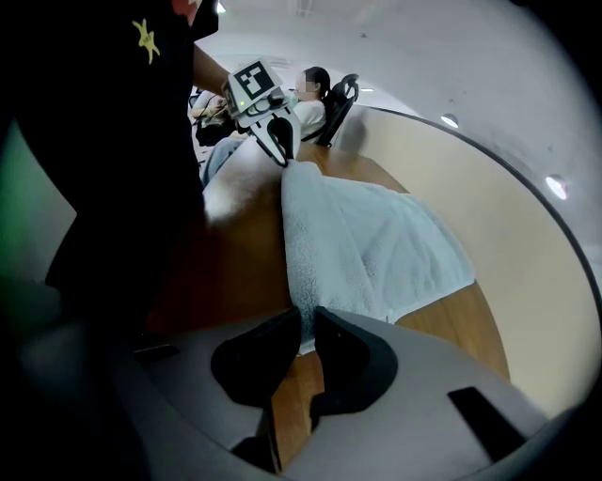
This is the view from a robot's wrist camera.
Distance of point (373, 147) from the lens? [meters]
0.614 meters
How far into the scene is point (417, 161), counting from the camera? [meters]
0.398 meters
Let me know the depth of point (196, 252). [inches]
5.3 inches
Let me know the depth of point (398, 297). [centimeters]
15.2 centimeters
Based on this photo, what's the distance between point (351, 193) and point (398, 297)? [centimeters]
22.1 centimeters
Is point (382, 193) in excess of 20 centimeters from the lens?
Yes
